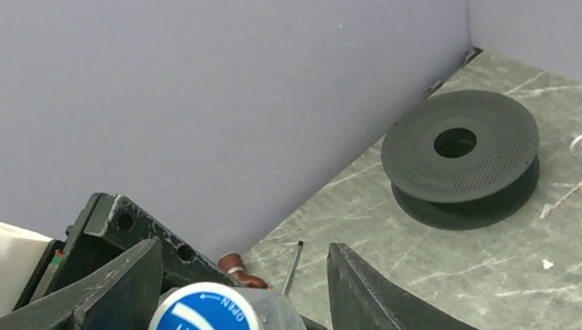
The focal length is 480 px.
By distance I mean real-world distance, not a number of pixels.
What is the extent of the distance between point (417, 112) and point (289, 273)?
302 millimetres

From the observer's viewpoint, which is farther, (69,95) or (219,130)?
(219,130)

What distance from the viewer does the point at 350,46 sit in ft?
2.398

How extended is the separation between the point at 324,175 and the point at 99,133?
37.9 centimetres

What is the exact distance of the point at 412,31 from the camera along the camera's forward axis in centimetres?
79.0

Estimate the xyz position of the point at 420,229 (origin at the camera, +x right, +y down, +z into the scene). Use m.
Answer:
(0.178, 0.090, 0.676)

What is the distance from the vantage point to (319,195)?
2.580 feet

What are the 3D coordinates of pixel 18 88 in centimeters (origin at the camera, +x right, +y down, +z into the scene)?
(-29.6, -8.3, 50.8)

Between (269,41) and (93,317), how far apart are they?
1.961ft

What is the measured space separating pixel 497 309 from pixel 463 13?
19.63 inches

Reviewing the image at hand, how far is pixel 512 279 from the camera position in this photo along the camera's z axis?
1.916ft

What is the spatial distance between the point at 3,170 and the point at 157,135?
7.26 inches

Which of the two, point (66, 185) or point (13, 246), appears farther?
point (66, 185)

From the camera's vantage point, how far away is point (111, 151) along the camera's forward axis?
0.594m

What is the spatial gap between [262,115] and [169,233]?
0.491 metres

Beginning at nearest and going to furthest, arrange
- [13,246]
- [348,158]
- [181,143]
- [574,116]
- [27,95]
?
[13,246] < [27,95] < [181,143] < [574,116] < [348,158]

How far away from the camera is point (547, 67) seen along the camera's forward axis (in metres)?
0.778

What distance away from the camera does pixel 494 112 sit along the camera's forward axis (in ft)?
2.203

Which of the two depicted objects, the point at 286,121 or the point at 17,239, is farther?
the point at 286,121

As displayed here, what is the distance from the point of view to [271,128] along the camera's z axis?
0.716 meters

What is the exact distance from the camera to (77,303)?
0.290 ft

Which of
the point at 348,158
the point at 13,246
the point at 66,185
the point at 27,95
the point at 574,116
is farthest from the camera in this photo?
the point at 348,158

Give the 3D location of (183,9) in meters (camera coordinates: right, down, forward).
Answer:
(-0.128, -0.184, 0.573)
